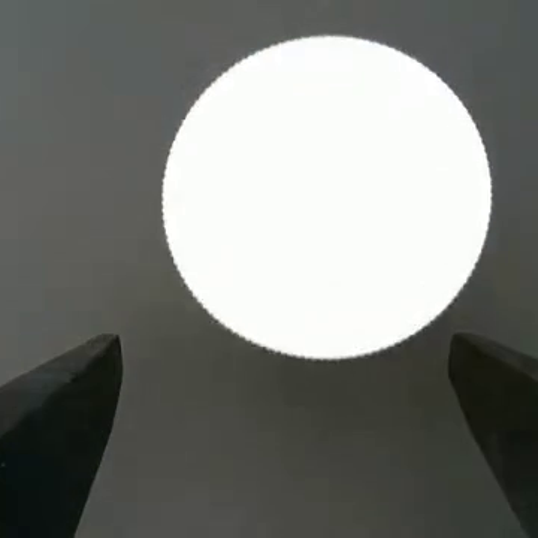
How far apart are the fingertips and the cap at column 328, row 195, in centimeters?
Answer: 4.7 cm
